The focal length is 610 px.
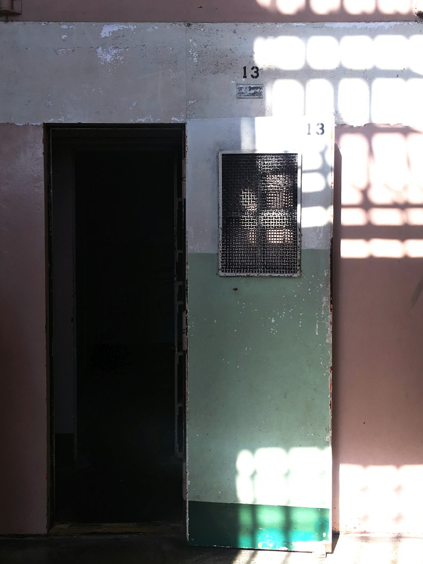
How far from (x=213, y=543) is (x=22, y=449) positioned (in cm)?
140

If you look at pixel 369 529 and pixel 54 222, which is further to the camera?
pixel 54 222

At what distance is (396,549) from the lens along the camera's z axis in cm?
393

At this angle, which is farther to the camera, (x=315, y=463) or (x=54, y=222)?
(x=54, y=222)

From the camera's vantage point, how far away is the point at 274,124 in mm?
3866

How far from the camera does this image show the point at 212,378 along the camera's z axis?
3.98 m

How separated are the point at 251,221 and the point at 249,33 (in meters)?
1.24

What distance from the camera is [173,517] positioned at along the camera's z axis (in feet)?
14.5

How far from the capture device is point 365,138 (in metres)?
4.05

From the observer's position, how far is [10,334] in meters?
4.10

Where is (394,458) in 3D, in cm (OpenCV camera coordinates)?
(124, 120, 413)

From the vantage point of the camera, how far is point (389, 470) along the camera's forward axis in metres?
4.13

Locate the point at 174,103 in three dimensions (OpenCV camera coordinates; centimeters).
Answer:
(-24, -117, 400)

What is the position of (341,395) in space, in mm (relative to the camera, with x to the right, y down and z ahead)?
(879, 768, 4117)

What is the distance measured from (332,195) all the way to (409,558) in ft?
7.63

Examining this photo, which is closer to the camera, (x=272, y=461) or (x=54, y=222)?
(x=272, y=461)

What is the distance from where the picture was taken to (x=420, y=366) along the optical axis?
13.5ft

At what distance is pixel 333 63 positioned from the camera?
402 cm

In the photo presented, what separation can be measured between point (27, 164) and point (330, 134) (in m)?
1.98

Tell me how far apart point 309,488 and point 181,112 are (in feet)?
8.44

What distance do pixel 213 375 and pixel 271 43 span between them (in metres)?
2.21
